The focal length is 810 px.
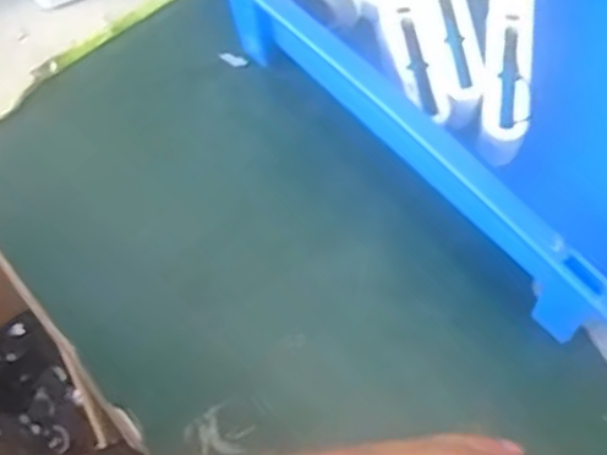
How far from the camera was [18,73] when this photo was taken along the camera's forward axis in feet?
1.781

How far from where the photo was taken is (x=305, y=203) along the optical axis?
489mm

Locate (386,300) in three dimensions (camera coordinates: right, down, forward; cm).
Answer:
(4.7, 4.0, 46.4)

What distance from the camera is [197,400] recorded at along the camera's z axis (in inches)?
17.80

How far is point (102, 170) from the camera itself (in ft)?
1.640

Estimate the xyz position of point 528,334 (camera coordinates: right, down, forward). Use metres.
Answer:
(0.123, 0.058, 0.449)

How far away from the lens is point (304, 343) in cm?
45.8

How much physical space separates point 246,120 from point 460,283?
168 mm

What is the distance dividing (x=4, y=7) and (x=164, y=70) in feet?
0.415

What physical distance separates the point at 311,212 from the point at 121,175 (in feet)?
0.386

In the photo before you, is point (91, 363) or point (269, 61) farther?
point (269, 61)

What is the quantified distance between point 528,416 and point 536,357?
1.24 inches

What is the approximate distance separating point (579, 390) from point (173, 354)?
0.728ft

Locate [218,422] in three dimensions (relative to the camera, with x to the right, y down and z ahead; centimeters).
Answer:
(-4.6, 10.4, 44.6)

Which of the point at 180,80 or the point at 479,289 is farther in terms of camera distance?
the point at 180,80

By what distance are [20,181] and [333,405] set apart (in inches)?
9.38

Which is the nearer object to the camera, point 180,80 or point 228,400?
point 228,400

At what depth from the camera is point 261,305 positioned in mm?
466

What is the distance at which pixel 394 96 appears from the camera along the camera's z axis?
1.526ft

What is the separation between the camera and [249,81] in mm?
537

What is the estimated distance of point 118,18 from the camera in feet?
1.861
